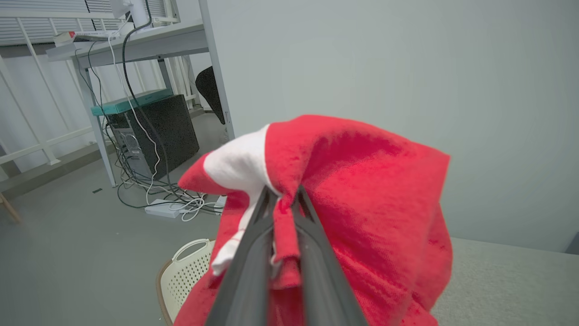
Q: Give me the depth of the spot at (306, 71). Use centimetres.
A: 56.1 cm
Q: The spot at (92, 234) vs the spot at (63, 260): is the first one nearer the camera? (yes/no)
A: no
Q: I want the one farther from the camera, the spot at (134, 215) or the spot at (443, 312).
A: the spot at (134, 215)
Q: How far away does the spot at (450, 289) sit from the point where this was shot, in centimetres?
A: 27.2 cm
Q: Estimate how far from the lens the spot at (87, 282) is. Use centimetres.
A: 76.8 cm
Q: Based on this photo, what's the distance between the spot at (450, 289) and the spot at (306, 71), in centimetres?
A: 52.5 cm
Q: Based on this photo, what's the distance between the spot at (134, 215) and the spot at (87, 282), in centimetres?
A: 38.3 cm
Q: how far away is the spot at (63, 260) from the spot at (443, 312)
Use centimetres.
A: 129.2 cm
